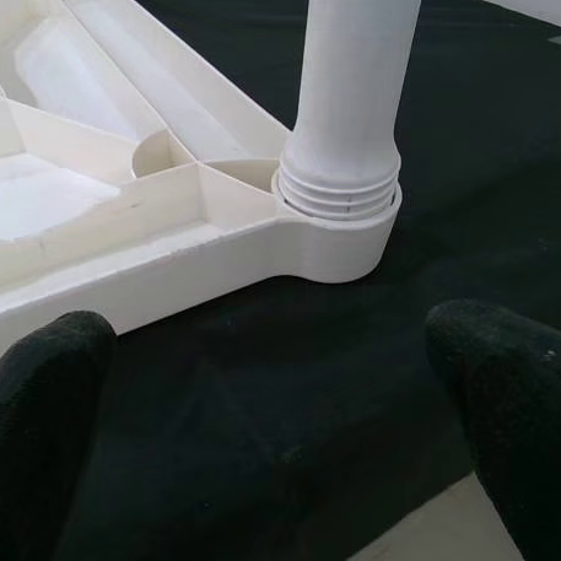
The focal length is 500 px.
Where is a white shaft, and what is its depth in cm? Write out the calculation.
Location: (339, 161)
Opposite edges: (301, 85), (399, 98)
Span in pixels = sqrt((399 - 301)^2 + (98 - 85)^2) = 99 px
Physical span: about 3.4 cm
Distance from the camera = focal length * physical span / span in pixels = 500 * 3.4 / 99 = 17.2 cm
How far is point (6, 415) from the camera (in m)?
0.064
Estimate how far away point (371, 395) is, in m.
0.183
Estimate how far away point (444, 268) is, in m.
0.225
